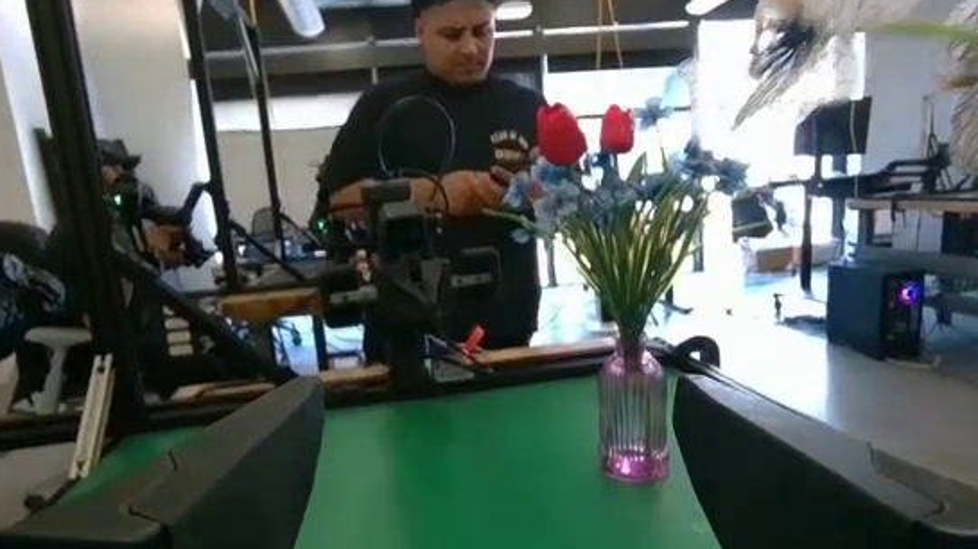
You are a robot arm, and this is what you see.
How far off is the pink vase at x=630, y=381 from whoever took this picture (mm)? About 506 millimeters from the camera.
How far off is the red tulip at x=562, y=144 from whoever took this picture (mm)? About 455 millimeters from the camera.
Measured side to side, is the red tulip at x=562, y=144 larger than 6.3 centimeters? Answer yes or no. No.
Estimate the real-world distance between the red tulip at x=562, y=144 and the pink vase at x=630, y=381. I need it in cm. Approximately 21.0 centimeters.
